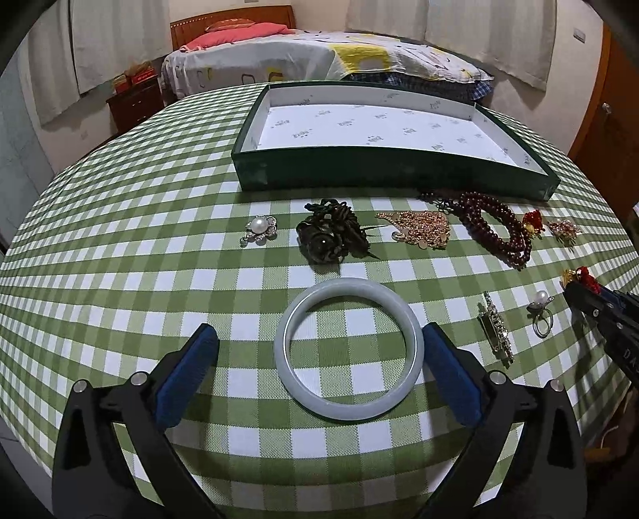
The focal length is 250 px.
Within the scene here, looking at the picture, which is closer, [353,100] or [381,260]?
[381,260]

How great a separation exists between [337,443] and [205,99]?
0.599 meters

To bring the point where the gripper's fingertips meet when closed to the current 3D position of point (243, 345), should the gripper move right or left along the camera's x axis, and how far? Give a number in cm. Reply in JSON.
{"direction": "left", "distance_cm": 3.6}

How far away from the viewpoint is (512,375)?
0.093 metres

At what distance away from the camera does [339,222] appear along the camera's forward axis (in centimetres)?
14.3

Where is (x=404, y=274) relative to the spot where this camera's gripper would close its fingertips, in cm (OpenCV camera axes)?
(4.9, -2.5, 0.4)

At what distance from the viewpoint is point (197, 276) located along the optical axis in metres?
0.133

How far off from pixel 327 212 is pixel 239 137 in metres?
0.094

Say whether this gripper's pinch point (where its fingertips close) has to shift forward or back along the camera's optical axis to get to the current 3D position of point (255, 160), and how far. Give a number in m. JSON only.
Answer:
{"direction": "forward", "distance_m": 0.022}

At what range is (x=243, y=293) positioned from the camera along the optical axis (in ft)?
0.416

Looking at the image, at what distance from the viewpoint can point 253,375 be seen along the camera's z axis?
0.101m

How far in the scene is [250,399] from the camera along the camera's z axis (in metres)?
0.094

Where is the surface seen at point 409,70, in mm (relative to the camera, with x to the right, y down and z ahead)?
(302, -624, 603)

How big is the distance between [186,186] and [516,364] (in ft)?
0.903

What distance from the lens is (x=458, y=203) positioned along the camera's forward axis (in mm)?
166

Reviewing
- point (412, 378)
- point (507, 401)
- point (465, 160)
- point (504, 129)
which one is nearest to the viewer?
point (507, 401)

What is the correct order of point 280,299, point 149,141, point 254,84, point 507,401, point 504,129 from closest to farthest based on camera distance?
point 507,401 → point 280,299 → point 504,129 → point 149,141 → point 254,84

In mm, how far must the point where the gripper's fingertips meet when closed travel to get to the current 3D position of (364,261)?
43

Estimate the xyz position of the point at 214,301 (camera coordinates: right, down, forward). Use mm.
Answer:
(-56, 24, 123)

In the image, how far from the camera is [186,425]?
8.2 centimetres

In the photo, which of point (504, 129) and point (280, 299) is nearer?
point (280, 299)

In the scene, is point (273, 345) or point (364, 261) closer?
point (273, 345)

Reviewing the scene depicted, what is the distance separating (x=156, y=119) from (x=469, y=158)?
51.7cm

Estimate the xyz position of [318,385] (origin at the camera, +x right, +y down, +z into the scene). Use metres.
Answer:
(0.000, 0.057, 0.099)

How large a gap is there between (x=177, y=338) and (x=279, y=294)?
2.42 inches

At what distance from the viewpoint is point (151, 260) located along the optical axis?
0.456 ft

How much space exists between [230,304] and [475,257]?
0.155 metres
